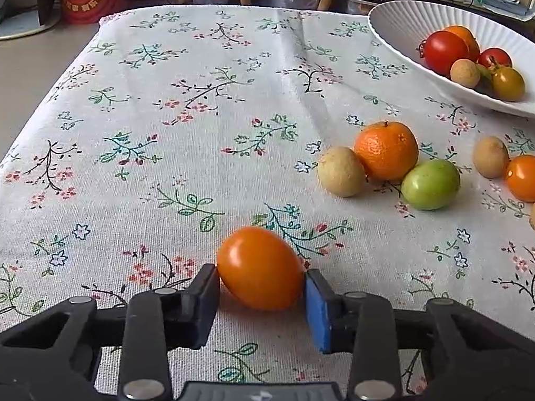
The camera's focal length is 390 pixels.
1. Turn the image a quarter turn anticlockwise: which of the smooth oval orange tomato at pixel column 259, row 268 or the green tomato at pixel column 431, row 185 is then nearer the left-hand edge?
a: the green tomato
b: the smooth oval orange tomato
a
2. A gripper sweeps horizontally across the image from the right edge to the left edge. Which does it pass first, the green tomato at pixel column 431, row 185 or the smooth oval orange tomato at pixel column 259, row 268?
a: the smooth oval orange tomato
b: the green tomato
b
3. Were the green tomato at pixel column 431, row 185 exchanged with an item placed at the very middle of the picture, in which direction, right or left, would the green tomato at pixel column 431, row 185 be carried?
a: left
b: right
a
